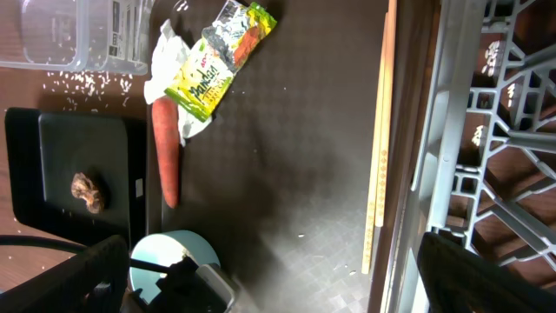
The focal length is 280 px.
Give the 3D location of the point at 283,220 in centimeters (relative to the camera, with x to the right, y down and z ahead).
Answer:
(0.9, 7.1, 30.5)

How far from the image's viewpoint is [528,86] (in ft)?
0.656

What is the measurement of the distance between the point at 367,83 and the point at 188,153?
8.64 inches

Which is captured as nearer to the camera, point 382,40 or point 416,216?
point 416,216

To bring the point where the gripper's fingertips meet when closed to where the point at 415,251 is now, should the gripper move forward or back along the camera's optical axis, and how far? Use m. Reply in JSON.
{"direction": "forward", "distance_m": 0.095}

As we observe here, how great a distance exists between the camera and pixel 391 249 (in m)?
0.258

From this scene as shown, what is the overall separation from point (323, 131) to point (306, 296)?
0.180m

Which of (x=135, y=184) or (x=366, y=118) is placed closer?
(x=366, y=118)

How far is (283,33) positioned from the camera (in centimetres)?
28.1

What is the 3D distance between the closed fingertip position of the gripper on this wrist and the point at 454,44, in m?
0.177

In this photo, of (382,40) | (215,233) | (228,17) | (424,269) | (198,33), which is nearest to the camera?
(424,269)

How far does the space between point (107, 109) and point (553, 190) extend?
1.630ft

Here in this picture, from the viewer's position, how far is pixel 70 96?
430 mm

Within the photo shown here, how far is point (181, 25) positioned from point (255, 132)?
0.518 ft

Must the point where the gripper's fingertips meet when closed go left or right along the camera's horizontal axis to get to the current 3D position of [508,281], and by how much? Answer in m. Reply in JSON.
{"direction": "right", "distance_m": 0.053}

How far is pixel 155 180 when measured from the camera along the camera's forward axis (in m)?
0.363

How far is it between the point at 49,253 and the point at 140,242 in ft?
0.994

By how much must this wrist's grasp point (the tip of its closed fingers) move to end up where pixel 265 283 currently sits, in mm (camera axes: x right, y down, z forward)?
(-11, 112, 229)

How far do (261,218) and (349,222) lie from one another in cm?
9.7

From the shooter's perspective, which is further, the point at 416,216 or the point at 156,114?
the point at 156,114

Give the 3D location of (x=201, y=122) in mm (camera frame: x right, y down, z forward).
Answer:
(-85, -38, 324)

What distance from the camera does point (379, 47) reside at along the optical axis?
0.248 meters

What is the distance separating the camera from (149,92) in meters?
0.327

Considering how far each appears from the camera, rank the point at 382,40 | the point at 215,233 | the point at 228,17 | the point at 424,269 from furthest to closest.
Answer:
the point at 215,233, the point at 228,17, the point at 382,40, the point at 424,269

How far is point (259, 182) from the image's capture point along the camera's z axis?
0.311 metres

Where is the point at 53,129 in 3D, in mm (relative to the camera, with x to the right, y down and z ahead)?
(-359, -40, 452)

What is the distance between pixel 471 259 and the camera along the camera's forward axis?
0.074 metres
